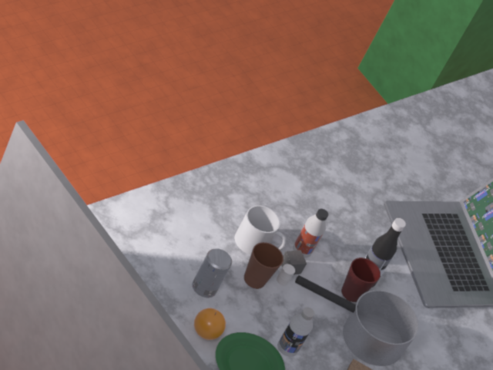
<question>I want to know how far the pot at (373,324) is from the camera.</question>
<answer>5.22m.</answer>
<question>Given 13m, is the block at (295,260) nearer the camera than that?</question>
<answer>Yes.</answer>
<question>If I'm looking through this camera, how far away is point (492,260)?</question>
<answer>5.49m.</answer>
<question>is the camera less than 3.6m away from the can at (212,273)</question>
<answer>No.</answer>
